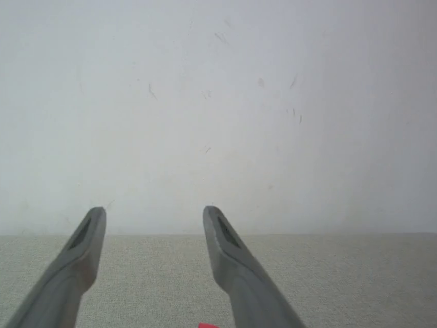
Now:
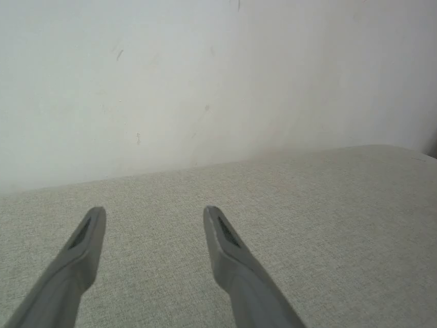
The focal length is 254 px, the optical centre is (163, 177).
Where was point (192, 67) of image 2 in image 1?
[261, 157]
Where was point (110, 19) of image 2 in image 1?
[205, 127]
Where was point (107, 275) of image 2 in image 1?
[193, 297]
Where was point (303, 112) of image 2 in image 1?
[363, 196]
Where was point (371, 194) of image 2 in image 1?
[399, 279]
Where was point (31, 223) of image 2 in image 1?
[145, 257]
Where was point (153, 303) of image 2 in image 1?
[219, 317]
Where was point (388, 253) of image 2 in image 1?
[393, 323]
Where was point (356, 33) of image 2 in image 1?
[414, 133]
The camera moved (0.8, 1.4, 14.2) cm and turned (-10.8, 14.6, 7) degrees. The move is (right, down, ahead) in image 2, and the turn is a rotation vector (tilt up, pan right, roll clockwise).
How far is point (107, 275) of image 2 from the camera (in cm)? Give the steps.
Match in image 1: (193, 297)
Lens distortion: small
Corrected for the turn = (193, 297) rotated by (10.8, -14.6, -7) degrees = (139, 242)
Disparity in y = 242 - 275 = -33 px
Pixels from centre = 242 - 177 = 65 px
Depth = (focal length × move down - pixels from centre × move ahead) / disparity = (254 × 1.4 - 65 × 14.2) / (-33) = (355.6 - 923) / (-33) = -567.4 / (-33) = 17.2 cm
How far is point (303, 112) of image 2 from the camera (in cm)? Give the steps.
Match in image 1: (363, 196)
Lens distortion: too large to triangulate
Estimated depth ≈ 52.0 cm
